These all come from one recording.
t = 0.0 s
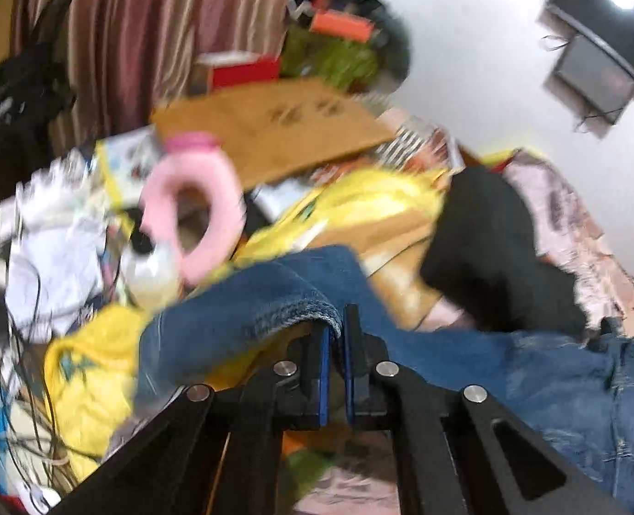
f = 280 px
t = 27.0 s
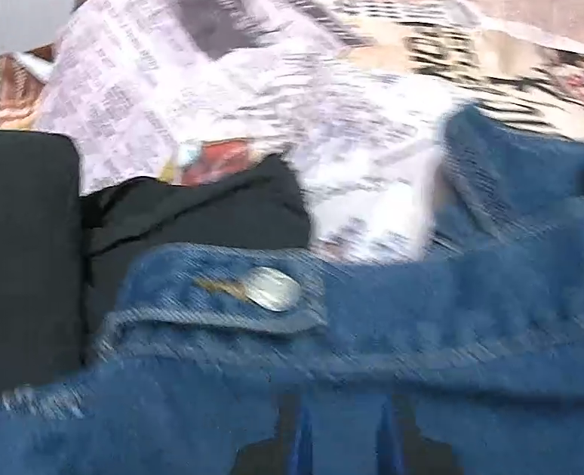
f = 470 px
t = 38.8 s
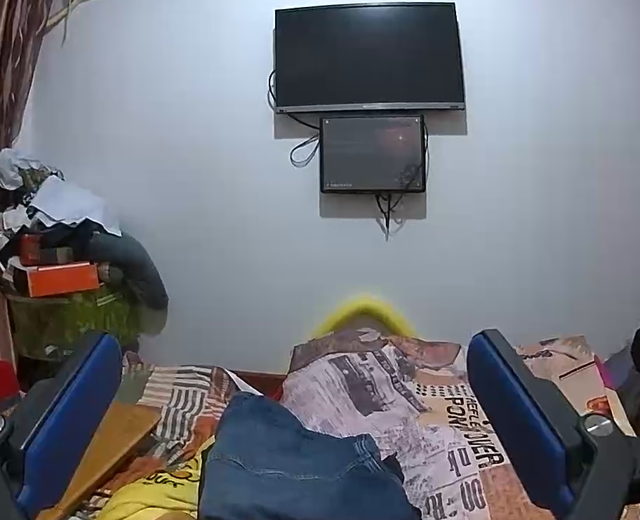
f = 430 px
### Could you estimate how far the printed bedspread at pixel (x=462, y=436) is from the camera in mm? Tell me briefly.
Around 646 millimetres.

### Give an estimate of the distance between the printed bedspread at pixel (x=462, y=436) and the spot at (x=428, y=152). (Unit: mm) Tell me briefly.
Estimated: 1169 millimetres.

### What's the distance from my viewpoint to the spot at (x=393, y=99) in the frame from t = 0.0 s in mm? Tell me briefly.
Estimated at 1438 millimetres.

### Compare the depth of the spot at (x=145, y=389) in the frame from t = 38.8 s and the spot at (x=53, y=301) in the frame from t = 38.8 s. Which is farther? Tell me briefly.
The spot at (x=53, y=301) in the frame from t = 38.8 s sits farther back.

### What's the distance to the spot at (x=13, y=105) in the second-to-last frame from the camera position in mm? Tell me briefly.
The spot at (x=13, y=105) in the second-to-last frame sits about 626 millimetres away.

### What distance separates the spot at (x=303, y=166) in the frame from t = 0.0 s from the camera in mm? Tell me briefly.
Looks like 478 millimetres.

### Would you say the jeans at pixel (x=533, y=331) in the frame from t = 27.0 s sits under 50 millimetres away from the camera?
No.

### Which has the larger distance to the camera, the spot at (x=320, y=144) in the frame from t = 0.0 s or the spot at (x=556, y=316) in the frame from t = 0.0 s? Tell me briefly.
The spot at (x=320, y=144) in the frame from t = 0.0 s lies farther out.

